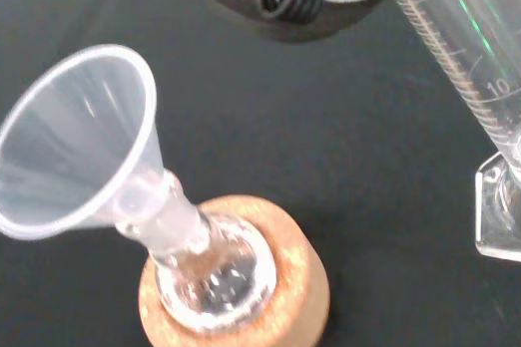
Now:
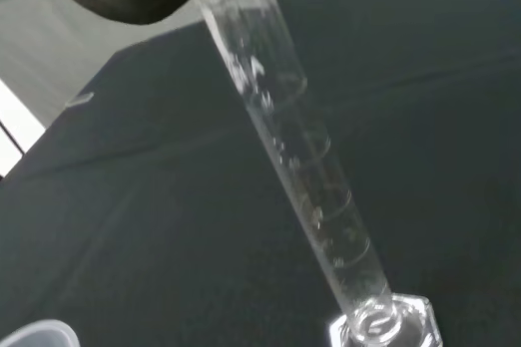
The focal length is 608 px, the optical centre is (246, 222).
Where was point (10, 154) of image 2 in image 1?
out of view
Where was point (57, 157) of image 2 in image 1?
out of view
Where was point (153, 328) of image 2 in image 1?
[207, 70]
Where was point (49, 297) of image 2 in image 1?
[87, 24]
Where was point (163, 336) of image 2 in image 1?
[219, 80]
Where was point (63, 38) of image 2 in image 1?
out of view
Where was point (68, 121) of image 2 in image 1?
out of view
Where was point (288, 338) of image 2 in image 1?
[367, 94]
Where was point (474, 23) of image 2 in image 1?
out of view
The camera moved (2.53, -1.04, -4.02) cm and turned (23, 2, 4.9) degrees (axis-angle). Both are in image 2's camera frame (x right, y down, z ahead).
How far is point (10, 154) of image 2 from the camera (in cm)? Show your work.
In image 1: out of view, so can't triangulate
Depth by eye ≈ 266.4 cm
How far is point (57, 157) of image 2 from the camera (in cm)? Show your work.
In image 1: out of view, so can't triangulate
Depth by eye ≈ 73.2 cm
